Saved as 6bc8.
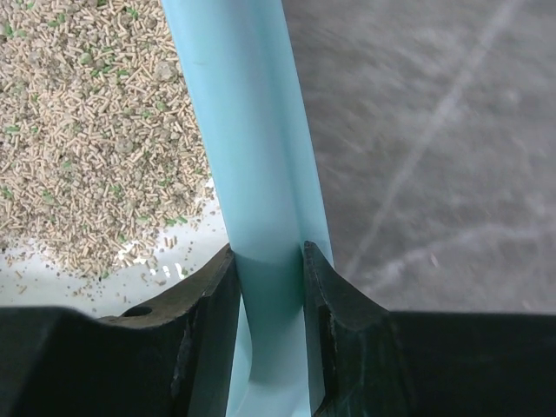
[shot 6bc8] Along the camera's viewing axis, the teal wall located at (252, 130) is 0.117 m out.
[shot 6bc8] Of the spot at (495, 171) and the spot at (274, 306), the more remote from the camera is the spot at (495, 171).
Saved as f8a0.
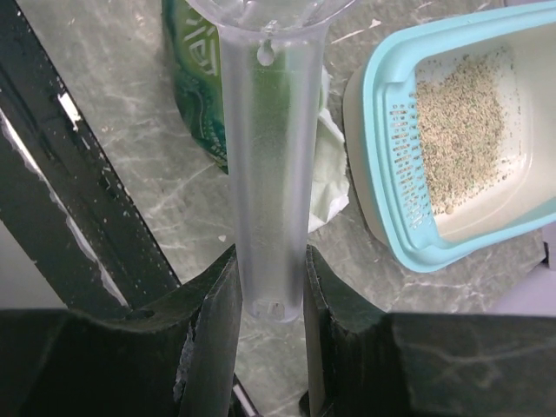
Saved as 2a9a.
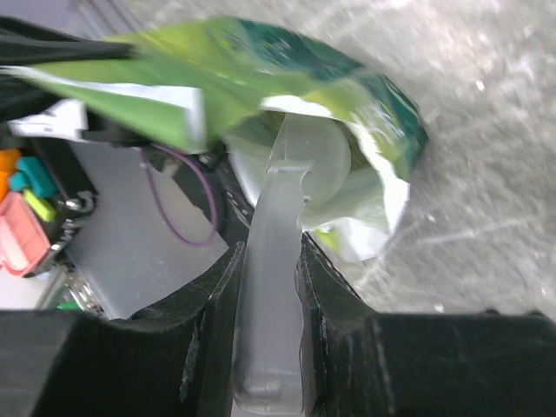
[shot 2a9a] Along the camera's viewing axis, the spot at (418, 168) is 0.374 m out.
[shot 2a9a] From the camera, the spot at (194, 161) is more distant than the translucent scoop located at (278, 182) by 0.346 m.
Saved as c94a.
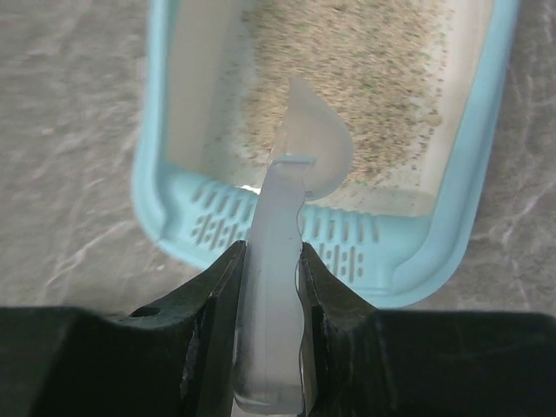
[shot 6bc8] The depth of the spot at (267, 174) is 0.120 m.
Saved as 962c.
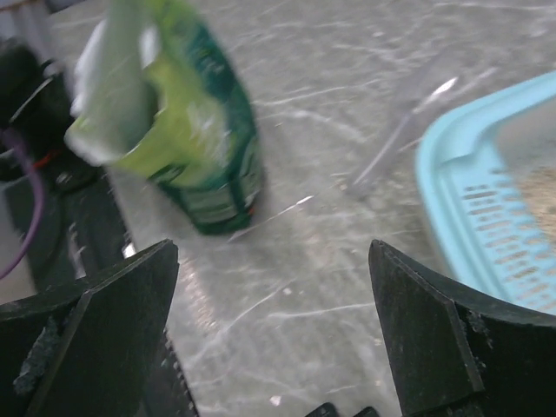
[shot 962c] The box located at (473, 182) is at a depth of 0.296 m.
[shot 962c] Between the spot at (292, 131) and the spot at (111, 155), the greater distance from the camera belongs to the spot at (292, 131).
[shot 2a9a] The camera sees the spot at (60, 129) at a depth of 0.390 m.
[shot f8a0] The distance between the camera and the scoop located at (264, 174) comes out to 0.125 m.
